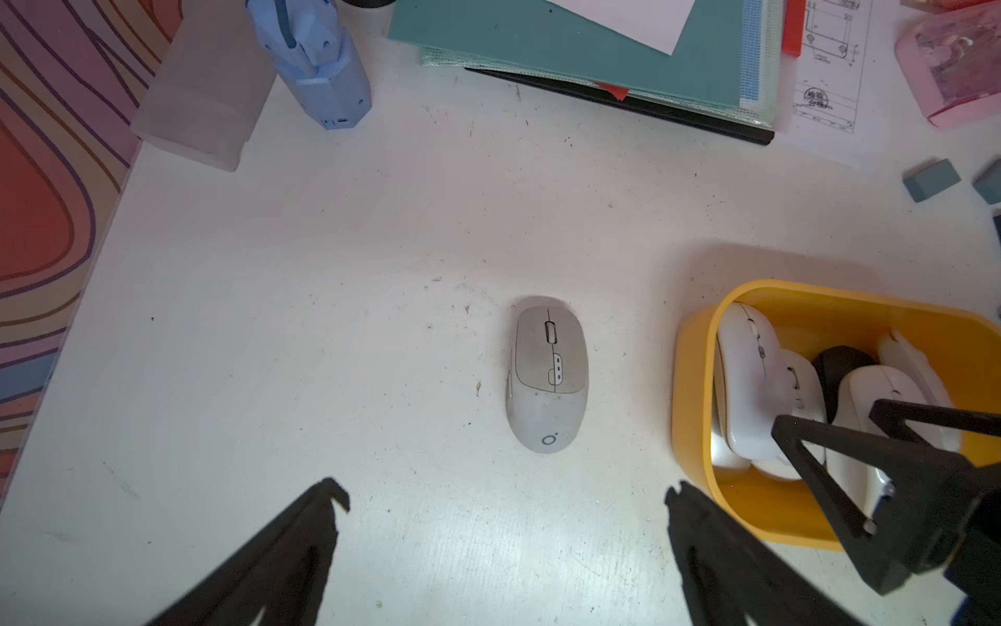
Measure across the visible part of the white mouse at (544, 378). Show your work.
Actual size ≈ 6.1 cm
Edges: (508, 377), (587, 381)
Size in pixels = √((587 - 508)² + (381 - 377)²) = 79 px
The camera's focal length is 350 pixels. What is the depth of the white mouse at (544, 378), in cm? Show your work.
Distance from the camera = focal length · actual size / size in pixels = 350 · 6.1 / 79 = 27.0 cm
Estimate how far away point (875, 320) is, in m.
0.283
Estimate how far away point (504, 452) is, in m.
0.286
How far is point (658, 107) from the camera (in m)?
0.328
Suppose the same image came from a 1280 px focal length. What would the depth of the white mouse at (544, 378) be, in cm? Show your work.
Distance from the camera = focal length · actual size / size in pixels = 1280 · 6.1 / 79 = 98.8 cm
